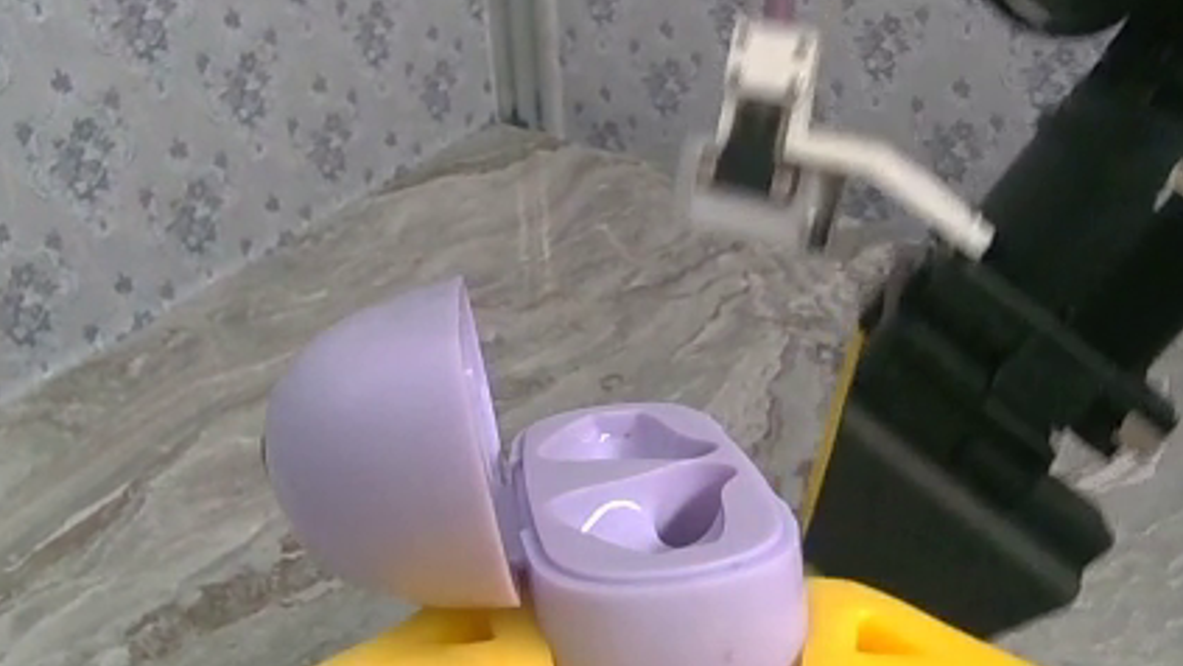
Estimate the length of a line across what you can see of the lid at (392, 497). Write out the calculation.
Actual size ≈ 2.2 cm
Edges: (354, 317), (415, 604)
Size in pixels = √((415 - 354)² + (604 - 317)²) = 293 px
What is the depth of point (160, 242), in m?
0.67
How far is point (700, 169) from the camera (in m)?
0.27
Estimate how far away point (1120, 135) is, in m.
0.24
